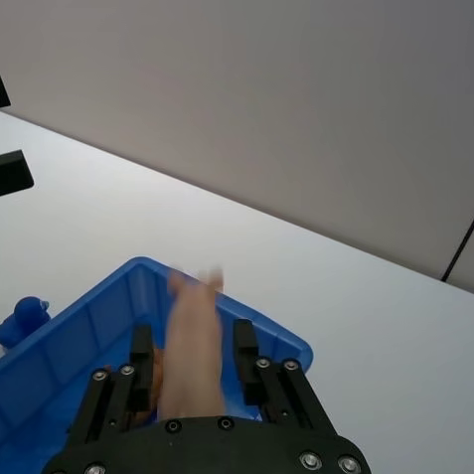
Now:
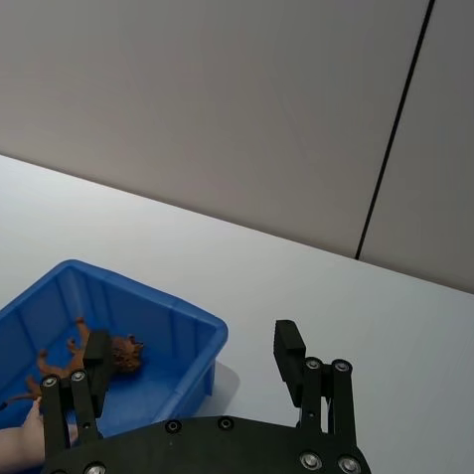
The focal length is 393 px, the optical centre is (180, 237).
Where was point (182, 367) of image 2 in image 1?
hidden
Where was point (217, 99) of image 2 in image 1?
[306, 95]
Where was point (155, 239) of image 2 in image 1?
[223, 239]
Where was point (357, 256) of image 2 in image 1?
[444, 278]
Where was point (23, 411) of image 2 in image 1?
hidden
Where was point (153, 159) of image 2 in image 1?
[226, 154]
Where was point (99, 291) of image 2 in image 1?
[170, 294]
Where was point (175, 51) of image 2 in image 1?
[265, 39]
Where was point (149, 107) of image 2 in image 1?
[229, 99]
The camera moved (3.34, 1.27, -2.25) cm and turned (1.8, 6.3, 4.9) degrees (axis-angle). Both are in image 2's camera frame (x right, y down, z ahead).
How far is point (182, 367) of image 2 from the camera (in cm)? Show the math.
In image 1: hidden, so can't triangulate
Estimated depth ≈ 35.5 cm
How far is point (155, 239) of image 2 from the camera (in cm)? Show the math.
In image 1: (223, 239)
Lens distortion: small
Without the rotation = (223, 239) rotated by (-1.8, -6.3, -4.9) degrees = (180, 249)
Parallax in x = 180 − 155 = 25 px
Pixels from centre = 180 − 180 = 0 px
Depth = (focal length × move right − pixels from centre × move ahead) / parallax = (393 × 3.34 − 0 × (-2.25)) / 25 = (1312.62 − 0) / 25 = 1312.62 / 25 = 52.5 cm
